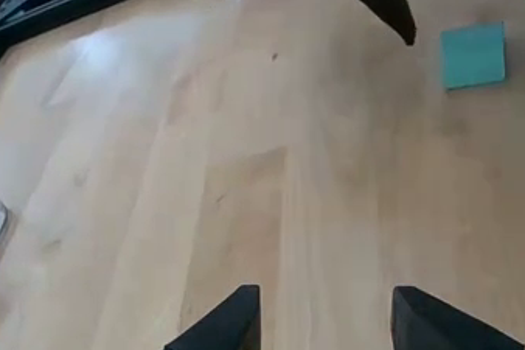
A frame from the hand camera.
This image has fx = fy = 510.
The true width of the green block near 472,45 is 2.8 cm.
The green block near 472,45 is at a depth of 24.1 cm.
